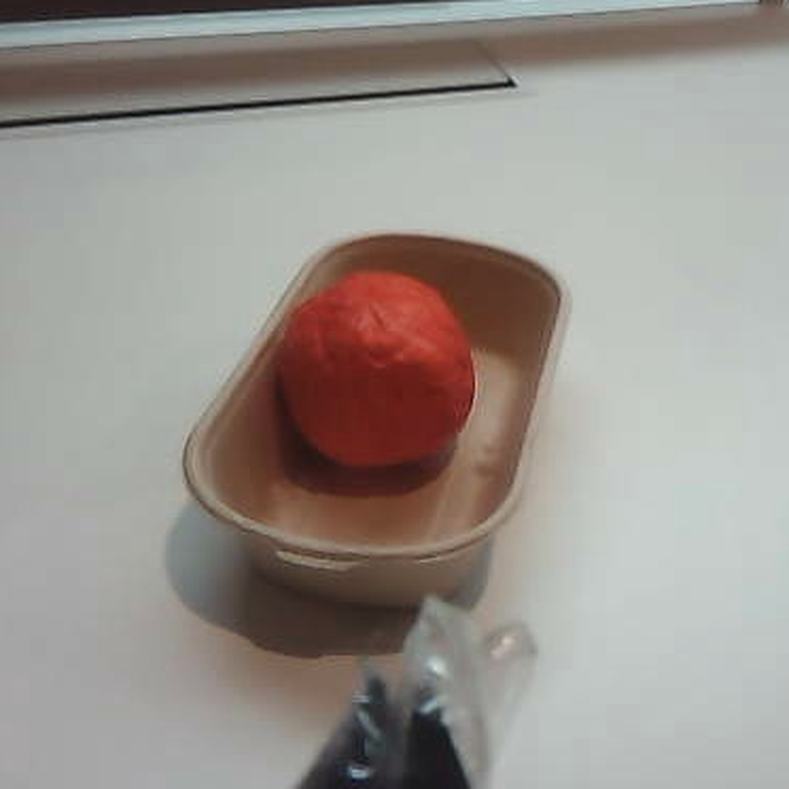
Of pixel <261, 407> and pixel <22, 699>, pixel <261, 407> is higher.
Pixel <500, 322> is 0.7 inches above the table.
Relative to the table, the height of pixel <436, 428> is 1.5 inches.
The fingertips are 7.3 inches off the table.
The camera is 10.8 inches above the table.
